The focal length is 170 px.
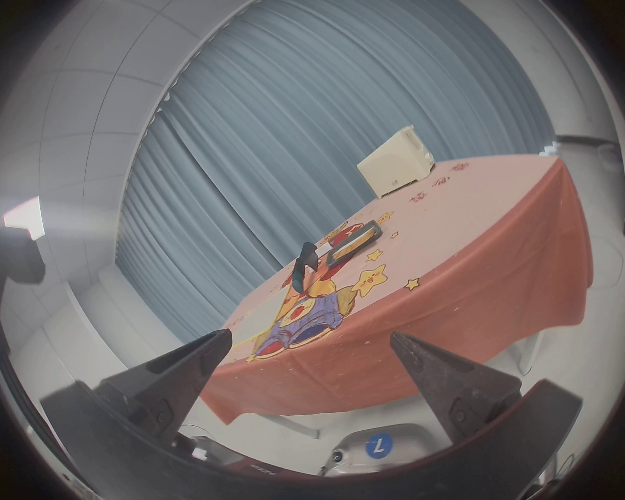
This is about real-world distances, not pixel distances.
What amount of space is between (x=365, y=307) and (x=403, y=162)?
0.465m

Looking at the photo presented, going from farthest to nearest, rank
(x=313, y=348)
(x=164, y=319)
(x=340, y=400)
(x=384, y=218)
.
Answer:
(x=164, y=319), (x=384, y=218), (x=340, y=400), (x=313, y=348)

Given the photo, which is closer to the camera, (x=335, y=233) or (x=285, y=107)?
(x=335, y=233)

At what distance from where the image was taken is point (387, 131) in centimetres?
95.1

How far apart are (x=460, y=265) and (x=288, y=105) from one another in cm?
137.2

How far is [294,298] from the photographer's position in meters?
0.416

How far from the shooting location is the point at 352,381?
237 millimetres

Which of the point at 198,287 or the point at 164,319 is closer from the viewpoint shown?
the point at 198,287

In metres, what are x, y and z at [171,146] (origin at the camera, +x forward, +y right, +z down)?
(1.172, -1.361, -0.999)

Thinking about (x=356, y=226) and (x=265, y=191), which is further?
(x=265, y=191)

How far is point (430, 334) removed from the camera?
0.178 m

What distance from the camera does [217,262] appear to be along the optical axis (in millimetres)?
1585

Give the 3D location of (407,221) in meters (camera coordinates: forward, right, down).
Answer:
(0.313, 0.191, -0.058)

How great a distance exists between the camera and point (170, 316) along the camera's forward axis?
2.234 metres

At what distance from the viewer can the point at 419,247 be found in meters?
0.222

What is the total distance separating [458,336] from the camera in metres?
0.172

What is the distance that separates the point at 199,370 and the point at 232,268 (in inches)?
66.43

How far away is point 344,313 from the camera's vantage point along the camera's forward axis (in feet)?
0.758

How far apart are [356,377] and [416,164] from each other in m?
0.554

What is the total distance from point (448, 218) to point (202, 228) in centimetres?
177.6

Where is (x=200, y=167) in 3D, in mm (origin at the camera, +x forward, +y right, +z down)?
(1214, -978, -718)

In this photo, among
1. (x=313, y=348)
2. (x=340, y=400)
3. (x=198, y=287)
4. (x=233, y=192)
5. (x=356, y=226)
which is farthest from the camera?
(x=198, y=287)

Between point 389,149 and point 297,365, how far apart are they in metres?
0.602
